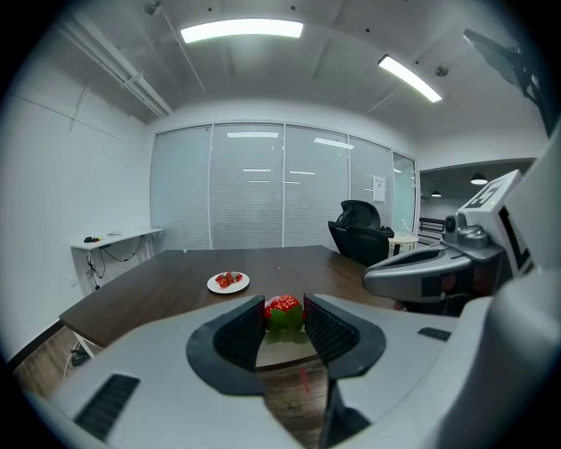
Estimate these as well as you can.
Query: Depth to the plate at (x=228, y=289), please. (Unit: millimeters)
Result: 412 mm
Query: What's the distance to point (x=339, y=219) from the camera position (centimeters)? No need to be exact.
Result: 81 cm
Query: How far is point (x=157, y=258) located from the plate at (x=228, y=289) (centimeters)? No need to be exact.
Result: 59 cm
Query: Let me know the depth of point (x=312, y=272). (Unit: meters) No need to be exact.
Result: 0.58 m
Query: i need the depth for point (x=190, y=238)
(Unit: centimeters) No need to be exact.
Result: 182 cm
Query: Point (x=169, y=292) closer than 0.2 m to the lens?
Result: no
